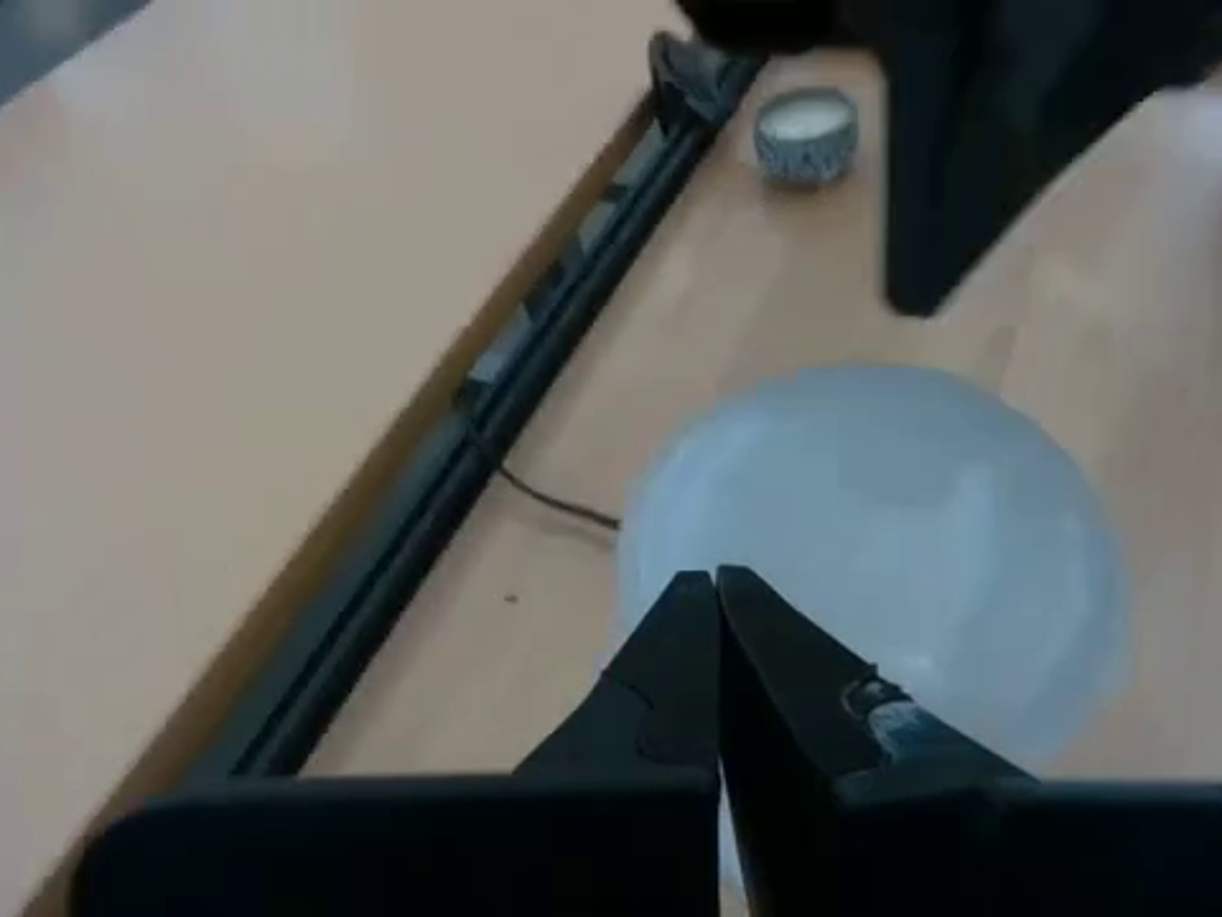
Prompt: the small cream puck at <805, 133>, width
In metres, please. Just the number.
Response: 0.061

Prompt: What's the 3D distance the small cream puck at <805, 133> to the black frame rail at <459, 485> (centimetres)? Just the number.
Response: 29.0

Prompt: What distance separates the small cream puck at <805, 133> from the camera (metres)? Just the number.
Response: 0.485

